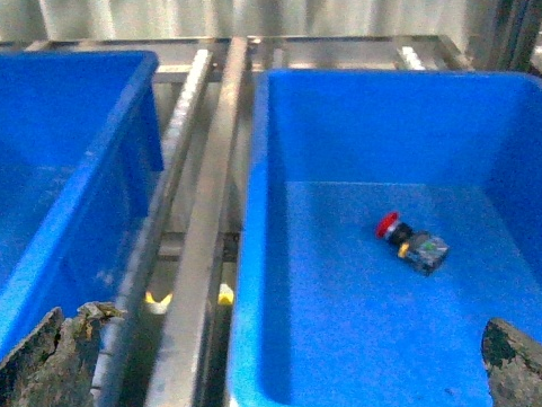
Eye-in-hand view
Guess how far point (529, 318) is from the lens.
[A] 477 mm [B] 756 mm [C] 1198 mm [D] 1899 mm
A
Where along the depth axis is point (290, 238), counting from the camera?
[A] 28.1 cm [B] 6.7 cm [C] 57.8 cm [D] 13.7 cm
C
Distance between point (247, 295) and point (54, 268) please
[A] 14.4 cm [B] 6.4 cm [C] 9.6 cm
A
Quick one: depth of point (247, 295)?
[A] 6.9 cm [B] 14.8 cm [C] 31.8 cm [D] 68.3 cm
C
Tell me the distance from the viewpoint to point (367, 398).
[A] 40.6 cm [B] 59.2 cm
A
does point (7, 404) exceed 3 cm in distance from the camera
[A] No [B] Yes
B
